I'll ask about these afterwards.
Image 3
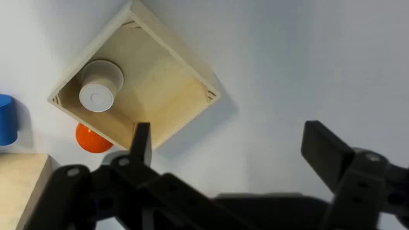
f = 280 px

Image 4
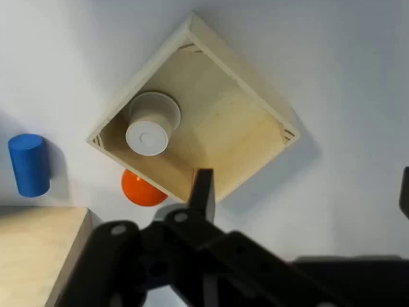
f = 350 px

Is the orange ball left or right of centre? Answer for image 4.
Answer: left
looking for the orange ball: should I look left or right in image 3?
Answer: left
